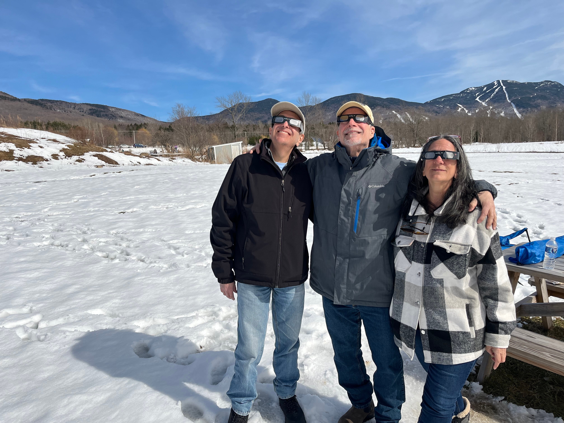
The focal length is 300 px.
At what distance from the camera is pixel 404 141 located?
73.1 meters

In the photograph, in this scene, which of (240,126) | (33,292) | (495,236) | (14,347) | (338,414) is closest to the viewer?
(495,236)

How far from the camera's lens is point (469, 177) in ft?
5.49

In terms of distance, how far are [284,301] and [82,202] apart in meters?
9.16

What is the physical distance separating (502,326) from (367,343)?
154 cm

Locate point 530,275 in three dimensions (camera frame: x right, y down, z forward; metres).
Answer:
(2.61, 0.68, 3.13)

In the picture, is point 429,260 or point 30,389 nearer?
point 429,260

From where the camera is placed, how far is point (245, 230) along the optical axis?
6.79 feet

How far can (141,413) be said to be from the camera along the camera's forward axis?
2086 mm

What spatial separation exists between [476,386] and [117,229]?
6648mm

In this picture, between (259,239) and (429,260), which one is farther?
(259,239)

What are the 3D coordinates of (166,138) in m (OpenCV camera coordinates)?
(-18.90, -11.95, 48.94)

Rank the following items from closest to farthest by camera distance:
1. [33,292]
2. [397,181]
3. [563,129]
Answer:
[397,181] → [33,292] → [563,129]

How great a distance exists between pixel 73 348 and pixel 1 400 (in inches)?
24.5

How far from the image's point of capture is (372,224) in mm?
1851

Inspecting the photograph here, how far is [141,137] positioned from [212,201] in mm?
60270

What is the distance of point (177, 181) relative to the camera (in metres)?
13.2

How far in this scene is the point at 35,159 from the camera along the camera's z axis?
60.6ft

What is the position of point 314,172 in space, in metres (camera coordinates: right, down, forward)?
(0.24, -0.28, 2.18)

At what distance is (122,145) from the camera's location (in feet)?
139

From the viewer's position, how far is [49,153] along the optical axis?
1977 centimetres

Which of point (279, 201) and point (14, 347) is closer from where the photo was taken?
point (279, 201)

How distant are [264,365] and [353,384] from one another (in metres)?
0.88
